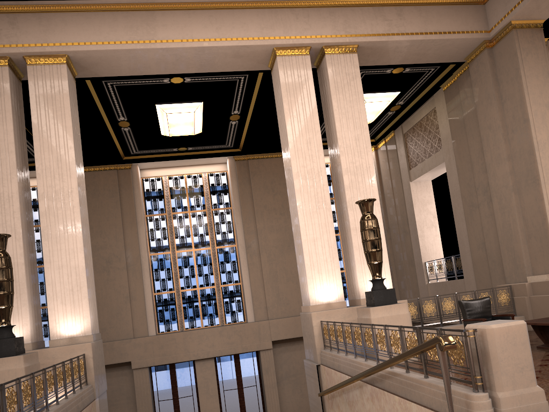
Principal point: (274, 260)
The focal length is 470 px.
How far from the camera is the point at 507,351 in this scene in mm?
3991

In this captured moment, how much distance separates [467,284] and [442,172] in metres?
3.70

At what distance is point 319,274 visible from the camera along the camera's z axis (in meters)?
9.27

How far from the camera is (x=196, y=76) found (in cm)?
1069

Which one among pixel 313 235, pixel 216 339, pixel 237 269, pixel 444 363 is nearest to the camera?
pixel 444 363

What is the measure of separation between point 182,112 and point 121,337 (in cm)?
728

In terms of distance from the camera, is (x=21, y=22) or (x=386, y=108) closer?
(x=21, y=22)

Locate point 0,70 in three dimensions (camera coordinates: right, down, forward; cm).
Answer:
(-504, -350, 870)

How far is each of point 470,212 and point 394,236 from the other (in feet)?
15.0

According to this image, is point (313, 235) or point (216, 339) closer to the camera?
point (313, 235)

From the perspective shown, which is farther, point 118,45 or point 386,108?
point 386,108

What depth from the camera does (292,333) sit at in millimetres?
15466

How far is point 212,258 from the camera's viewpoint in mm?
16283

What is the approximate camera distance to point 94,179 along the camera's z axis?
50.2 ft

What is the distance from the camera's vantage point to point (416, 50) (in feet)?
34.4

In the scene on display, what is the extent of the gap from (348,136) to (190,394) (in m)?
9.80

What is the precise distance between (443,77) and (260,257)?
7645mm

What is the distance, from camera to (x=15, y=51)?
8.62 meters

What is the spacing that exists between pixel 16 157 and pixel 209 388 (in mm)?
9138

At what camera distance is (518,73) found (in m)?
9.79

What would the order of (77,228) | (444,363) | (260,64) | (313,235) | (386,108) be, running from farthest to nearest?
1. (386,108)
2. (260,64)
3. (313,235)
4. (77,228)
5. (444,363)

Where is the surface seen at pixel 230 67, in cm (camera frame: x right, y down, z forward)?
(-95, -414, 1016)

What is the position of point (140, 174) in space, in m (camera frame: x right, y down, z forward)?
(-4.59, -2.94, 16.14)
